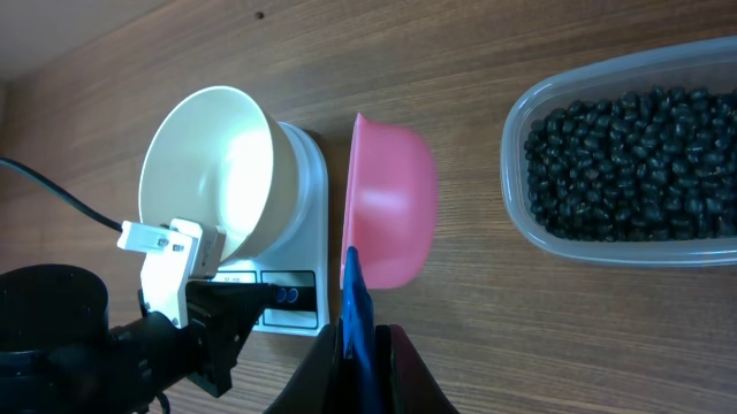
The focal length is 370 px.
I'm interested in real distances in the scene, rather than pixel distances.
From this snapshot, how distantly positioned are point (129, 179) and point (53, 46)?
1.245 ft

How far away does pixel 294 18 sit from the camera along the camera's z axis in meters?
0.448

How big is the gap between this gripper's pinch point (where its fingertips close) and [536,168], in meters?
0.205

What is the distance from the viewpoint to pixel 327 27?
0.421 metres

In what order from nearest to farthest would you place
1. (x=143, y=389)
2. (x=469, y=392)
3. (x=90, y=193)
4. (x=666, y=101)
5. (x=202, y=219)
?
(x=666, y=101) < (x=143, y=389) < (x=469, y=392) < (x=202, y=219) < (x=90, y=193)

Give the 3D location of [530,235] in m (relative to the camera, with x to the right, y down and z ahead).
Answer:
(0.100, 0.018, 0.226)

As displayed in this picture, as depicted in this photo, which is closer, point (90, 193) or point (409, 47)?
point (409, 47)

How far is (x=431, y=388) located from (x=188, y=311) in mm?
260

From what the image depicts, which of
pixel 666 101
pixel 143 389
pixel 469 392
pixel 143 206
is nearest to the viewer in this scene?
pixel 666 101

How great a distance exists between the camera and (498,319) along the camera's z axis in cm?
29.5

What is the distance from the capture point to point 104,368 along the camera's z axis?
0.738ft

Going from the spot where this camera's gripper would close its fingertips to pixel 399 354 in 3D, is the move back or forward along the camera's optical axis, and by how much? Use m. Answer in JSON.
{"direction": "back", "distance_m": 0.020}

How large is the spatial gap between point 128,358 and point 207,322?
0.167 ft

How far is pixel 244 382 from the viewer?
0.398 metres

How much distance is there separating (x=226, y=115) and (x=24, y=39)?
2.016ft

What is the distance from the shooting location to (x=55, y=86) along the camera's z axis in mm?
706

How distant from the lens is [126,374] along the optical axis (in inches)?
9.30

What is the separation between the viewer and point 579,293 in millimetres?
272

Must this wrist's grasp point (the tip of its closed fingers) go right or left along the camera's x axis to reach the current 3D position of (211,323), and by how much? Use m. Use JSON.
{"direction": "left", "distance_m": 0.109}

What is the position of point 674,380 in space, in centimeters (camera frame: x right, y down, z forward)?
(20.2, 11.4, 24.2)

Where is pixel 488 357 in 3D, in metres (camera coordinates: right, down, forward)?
(0.098, 0.119, 0.294)

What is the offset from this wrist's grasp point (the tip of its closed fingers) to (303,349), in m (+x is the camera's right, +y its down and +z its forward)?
(-0.061, 0.107, 0.275)

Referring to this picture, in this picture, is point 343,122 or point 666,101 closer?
point 666,101

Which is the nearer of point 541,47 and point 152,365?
point 152,365

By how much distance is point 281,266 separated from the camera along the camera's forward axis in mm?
369

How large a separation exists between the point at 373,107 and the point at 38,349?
12.16 inches

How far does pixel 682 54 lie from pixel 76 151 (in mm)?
794
